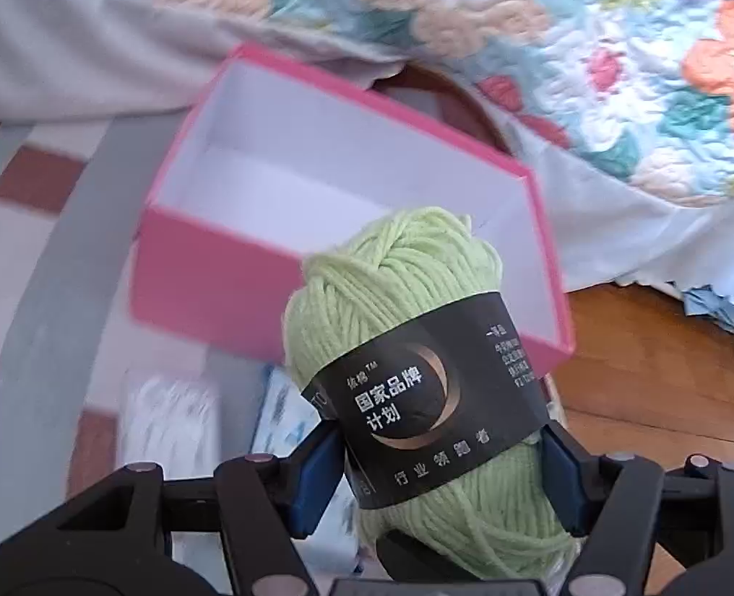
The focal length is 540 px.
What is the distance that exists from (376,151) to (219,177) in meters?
0.139

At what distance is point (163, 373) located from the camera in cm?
32.6

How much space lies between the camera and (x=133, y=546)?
0.067 m

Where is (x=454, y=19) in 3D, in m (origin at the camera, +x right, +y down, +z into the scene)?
(0.066, -0.232, 0.402)

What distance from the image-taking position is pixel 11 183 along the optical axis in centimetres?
34.8

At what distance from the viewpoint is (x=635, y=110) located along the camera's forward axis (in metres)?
0.442

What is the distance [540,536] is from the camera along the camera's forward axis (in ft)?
0.418

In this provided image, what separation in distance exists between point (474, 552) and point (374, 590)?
7.5 cm

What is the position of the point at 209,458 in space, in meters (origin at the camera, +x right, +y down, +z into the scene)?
(-0.091, 0.090, 0.289)

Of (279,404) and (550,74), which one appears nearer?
(279,404)

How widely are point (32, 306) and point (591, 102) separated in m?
0.478

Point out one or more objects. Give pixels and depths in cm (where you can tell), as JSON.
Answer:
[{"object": "black paper band", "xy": [430, 400]}, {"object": "green yarn skein", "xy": [401, 267], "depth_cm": 15.5}]

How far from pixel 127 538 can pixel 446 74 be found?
0.481 metres

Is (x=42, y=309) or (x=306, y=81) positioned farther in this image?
(x=306, y=81)

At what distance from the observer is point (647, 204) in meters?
0.489

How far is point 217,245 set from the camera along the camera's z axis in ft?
0.917

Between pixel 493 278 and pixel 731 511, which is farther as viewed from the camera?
pixel 493 278

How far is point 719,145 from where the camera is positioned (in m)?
0.429
